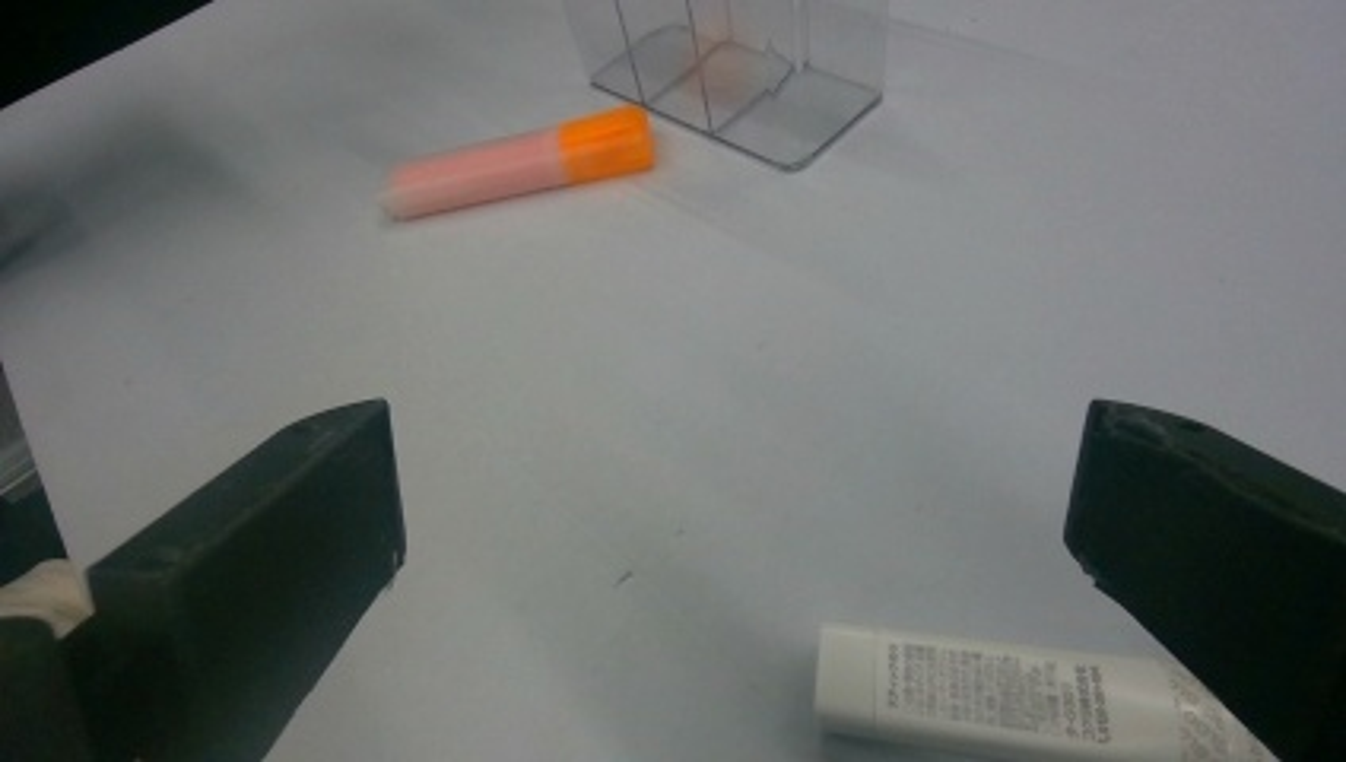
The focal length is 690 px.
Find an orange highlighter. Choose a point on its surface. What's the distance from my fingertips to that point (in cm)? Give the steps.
Where the fingertips would meet: at (726, 420), depth ~ 11.2 cm
Orange highlighter: at (592, 150), depth ~ 27.0 cm
Ahead = object depth - fingertip depth = 27.0 - 11.2 = 15.8 cm
Right of the fingertips ~ -4.0 cm
Down from the fingertips ~ -9.6 cm
Distance = sqrt(ahead**2 + right**2 + down**2) = sqrt(15.8**2 + (-4.0)**2 + (-9.6)**2) = 18.9 cm
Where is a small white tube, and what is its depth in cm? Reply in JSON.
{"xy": [969, 696], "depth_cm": 13.0}
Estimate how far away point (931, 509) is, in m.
0.174
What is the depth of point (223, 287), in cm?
29.0
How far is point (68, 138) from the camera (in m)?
0.404
